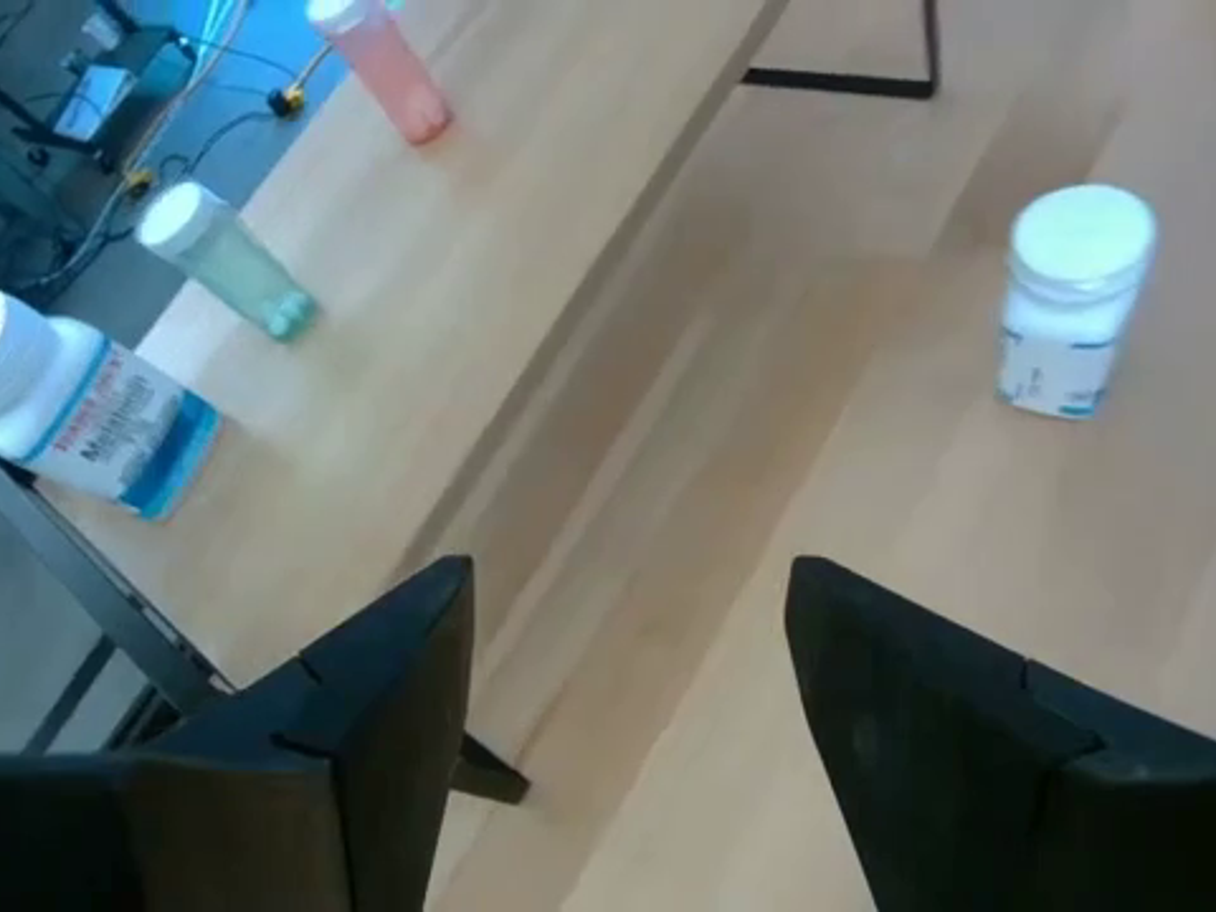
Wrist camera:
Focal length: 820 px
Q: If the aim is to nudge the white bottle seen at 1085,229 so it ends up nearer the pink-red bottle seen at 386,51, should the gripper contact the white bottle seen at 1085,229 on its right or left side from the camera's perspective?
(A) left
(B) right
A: B
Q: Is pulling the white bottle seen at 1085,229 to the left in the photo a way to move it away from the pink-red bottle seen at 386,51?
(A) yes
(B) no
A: B
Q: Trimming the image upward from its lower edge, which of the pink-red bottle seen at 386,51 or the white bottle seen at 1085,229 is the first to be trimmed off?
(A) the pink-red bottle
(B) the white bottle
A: B
